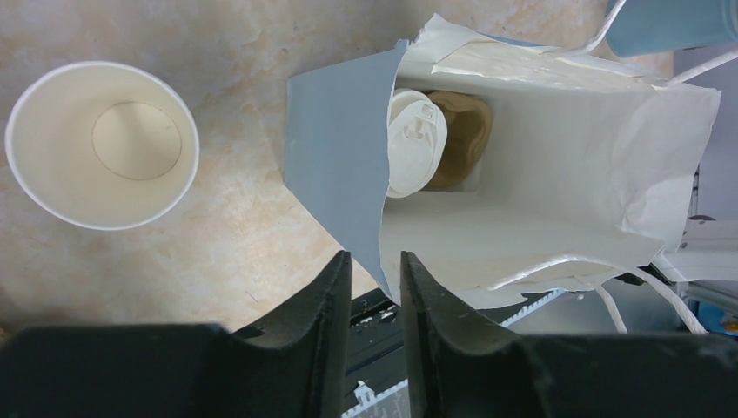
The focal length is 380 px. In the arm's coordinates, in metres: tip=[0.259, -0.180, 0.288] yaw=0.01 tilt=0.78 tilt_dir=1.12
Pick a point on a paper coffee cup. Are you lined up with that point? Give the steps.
Paper coffee cup: pixel (103, 147)
Where the gripper would land if lowered vertically: (270, 182)
Error right in the image ~ -0.133 m
Error up in the image ~ 0.038 m
Image right, in the arm's axes = (cos(yaw), sin(yaw)) = (cos(0.01), sin(0.01)) = (1.000, 0.010)
Image up, in the arm's axes = (-sin(yaw), cos(yaw)) = (-0.010, 1.000)
Move = error right * image right + error up * image up = -0.133 * (1.000, 0.010) + 0.038 * (-0.010, 1.000) = (-0.133, 0.037) m
New position = tip + move = (0.259, -0.180) + (-0.133, 0.037) = (0.126, -0.143) m
Length of the move = sqrt((-0.133)**2 + 0.037**2) = 0.138 m
Lined up (within 0.02 m)? 0.138 >= 0.02, so no
